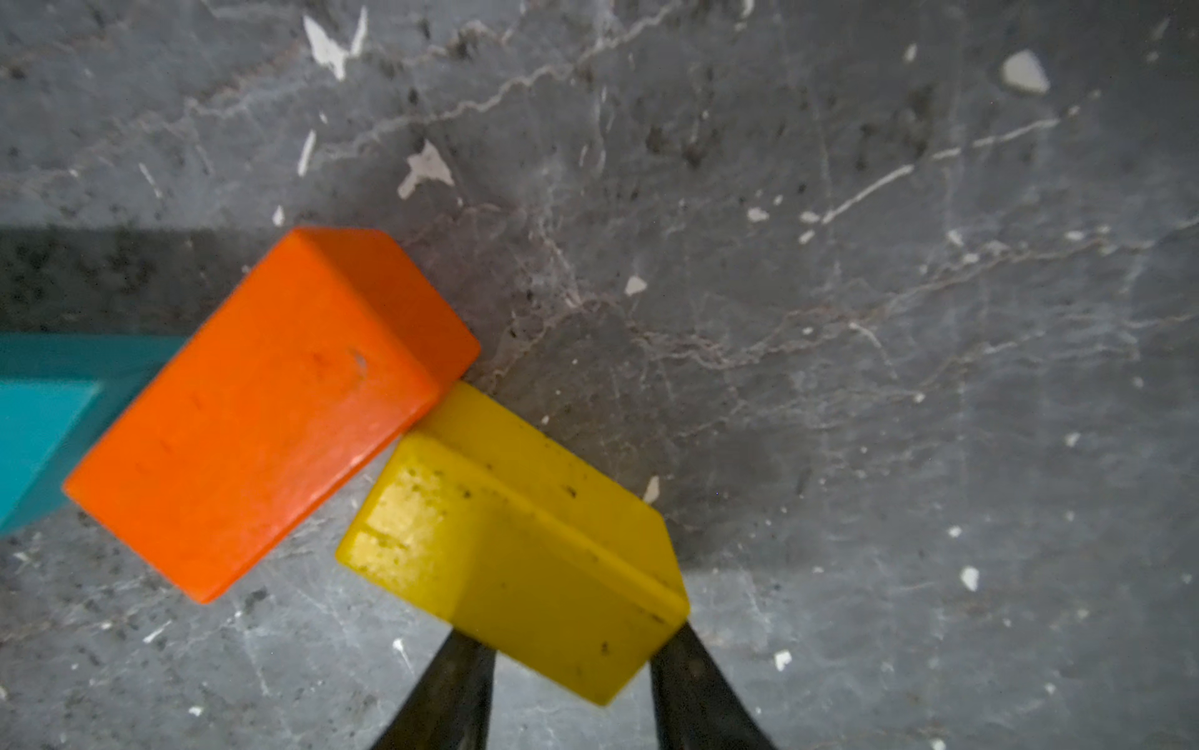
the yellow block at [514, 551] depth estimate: 0.07 m.
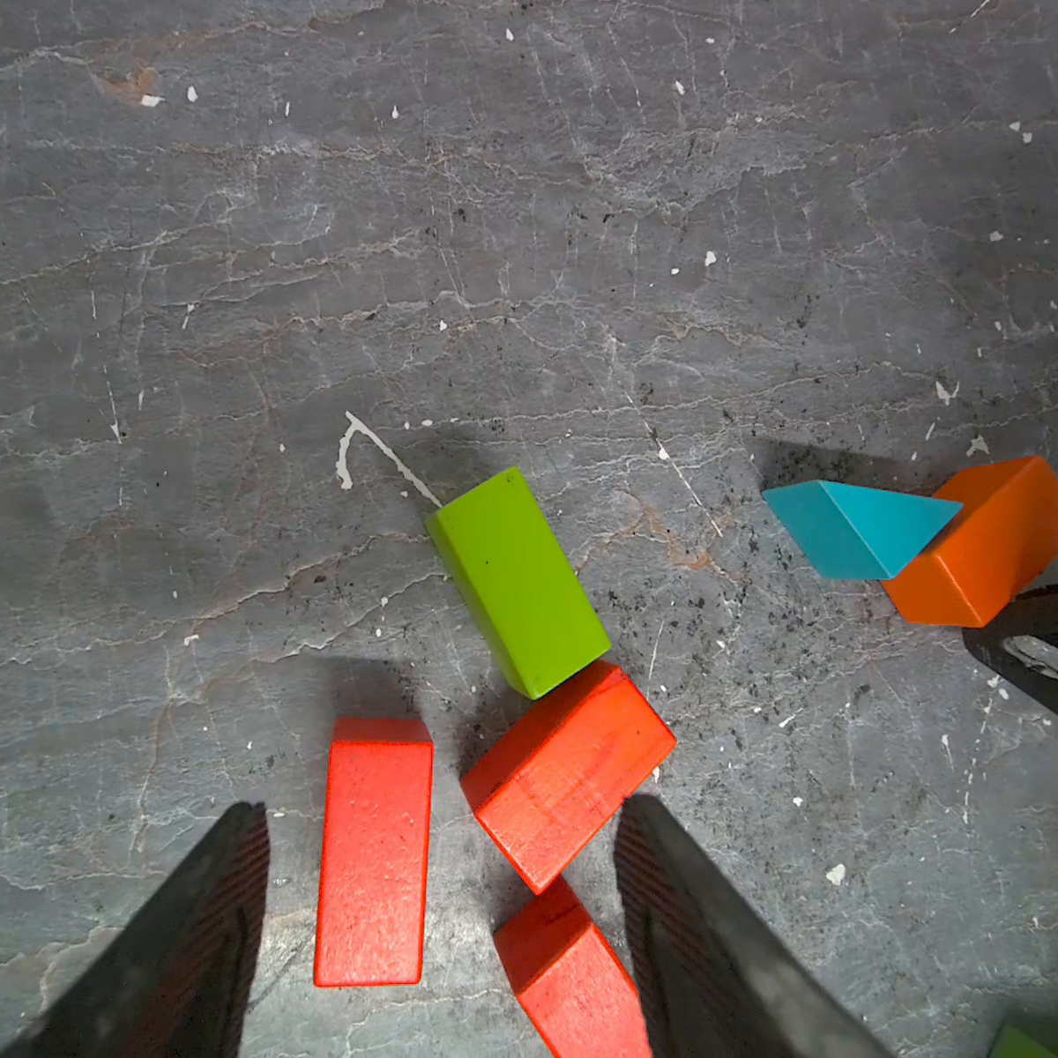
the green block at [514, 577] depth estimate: 0.18 m.
